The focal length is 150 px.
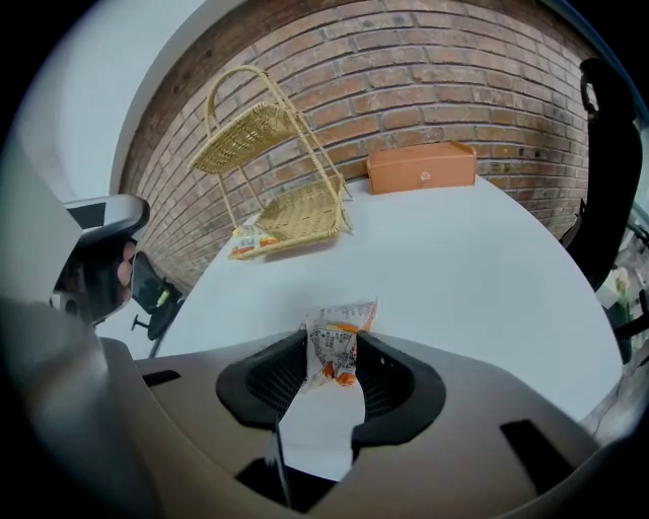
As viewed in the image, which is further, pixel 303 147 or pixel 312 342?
pixel 303 147

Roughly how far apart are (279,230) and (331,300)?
0.737 feet

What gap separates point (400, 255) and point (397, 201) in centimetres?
16.1

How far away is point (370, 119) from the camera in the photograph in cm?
33.1

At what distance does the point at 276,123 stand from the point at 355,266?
0.227 meters

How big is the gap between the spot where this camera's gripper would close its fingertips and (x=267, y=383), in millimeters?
55

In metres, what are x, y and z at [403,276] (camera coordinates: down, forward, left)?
(0.023, 0.176, -0.088)

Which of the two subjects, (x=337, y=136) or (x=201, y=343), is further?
(x=337, y=136)

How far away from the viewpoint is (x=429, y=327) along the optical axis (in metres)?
0.124

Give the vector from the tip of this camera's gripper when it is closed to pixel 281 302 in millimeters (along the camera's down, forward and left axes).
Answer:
(13, 105, 65)

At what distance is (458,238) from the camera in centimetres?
18.1

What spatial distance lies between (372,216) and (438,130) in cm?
36.8

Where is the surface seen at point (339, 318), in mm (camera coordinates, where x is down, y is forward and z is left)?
(46, 110, -6)

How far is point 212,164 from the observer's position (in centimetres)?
17.5

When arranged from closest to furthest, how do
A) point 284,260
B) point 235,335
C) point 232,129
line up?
point 232,129, point 235,335, point 284,260

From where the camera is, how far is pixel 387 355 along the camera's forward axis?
0.066 meters

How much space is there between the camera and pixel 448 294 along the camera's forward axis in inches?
5.42

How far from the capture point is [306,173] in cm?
46.8

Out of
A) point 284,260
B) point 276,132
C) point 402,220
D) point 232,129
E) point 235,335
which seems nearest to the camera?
point 232,129

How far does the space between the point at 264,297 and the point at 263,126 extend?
24.4 cm

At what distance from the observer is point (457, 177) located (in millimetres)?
253

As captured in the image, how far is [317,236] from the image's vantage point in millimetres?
206

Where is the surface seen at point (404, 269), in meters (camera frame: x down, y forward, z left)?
(0.015, 0.183, -0.093)

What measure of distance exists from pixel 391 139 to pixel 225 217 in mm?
740

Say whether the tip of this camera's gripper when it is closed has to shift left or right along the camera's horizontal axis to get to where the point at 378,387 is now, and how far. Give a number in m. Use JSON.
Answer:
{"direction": "right", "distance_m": 0.034}

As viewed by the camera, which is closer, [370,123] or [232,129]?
[232,129]

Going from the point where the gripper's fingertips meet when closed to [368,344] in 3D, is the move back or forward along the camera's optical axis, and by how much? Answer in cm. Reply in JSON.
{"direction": "back", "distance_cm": 2.3}
